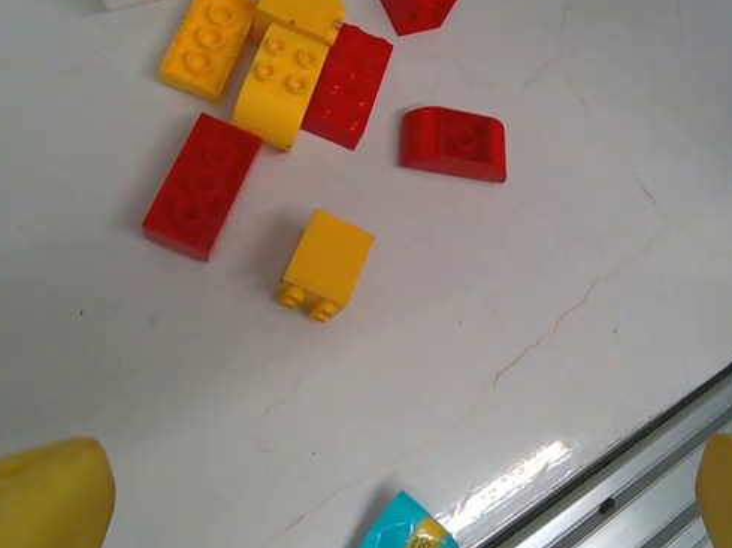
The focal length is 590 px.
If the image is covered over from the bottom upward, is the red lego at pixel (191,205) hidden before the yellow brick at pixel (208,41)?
Yes
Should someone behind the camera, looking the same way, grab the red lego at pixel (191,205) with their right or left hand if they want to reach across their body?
Right
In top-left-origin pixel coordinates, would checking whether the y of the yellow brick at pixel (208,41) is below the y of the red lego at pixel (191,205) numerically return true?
Yes
